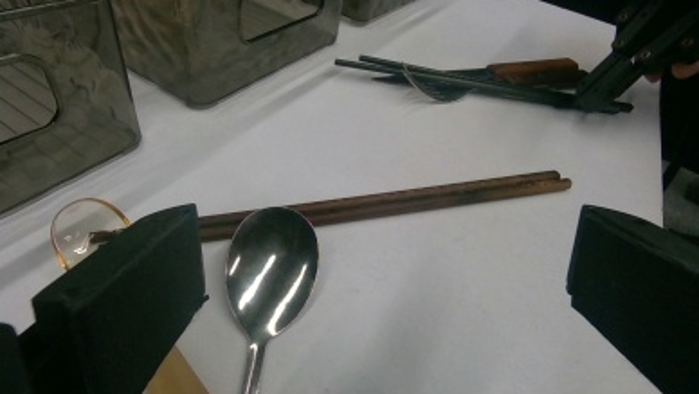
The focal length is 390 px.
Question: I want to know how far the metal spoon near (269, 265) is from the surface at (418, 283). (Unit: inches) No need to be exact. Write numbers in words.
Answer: Three inches

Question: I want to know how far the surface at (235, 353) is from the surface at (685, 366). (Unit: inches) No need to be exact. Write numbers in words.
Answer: Five inches

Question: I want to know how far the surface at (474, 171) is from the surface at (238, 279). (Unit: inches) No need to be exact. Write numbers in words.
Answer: Six inches

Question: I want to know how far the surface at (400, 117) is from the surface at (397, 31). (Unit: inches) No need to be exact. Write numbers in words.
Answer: Six inches

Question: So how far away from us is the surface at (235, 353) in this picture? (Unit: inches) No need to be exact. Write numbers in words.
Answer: Six inches

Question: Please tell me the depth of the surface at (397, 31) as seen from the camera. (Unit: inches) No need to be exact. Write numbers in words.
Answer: Fourteen inches

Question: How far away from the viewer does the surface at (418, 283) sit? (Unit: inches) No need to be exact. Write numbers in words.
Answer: Seven inches

